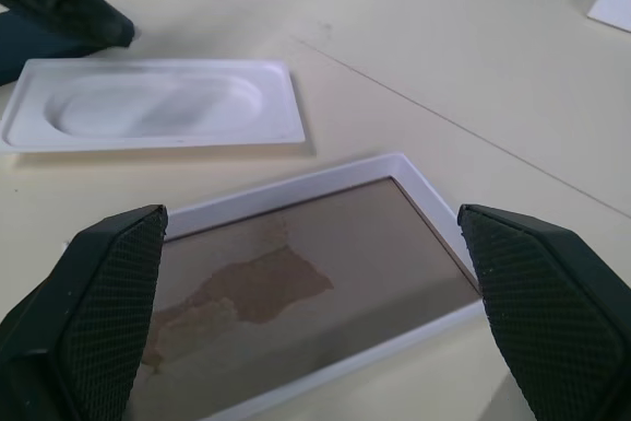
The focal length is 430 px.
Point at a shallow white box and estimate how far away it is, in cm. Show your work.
Position in the image: (71, 105)
Edges: (8, 106), (295, 101)
Apparent span = sqrt((295 - 8)^2 + (106 - 101)^2) = 287 px
Physical span: about 16.3 cm
Depth = focal length * physical span / apparent span = 430 * 16.3 / 287 = 24.4 cm
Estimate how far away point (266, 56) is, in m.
0.31
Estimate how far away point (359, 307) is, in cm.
17.8
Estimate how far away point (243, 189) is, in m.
0.22
